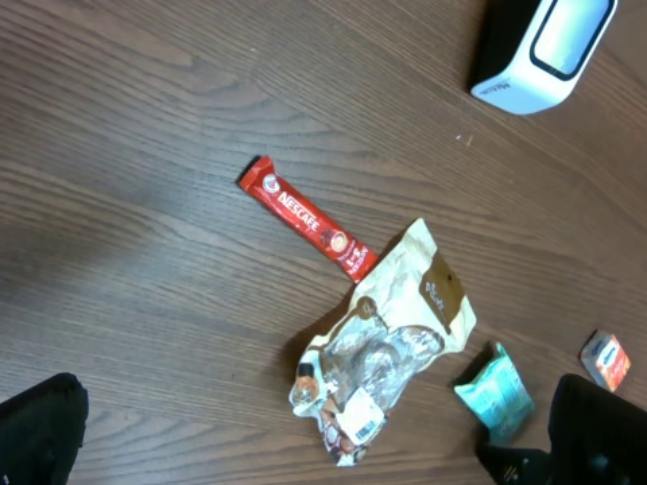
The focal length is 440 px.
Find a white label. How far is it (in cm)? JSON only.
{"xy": [361, 416], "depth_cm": 41.7}
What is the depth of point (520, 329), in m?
0.55
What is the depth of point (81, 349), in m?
0.33
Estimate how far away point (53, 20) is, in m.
0.29
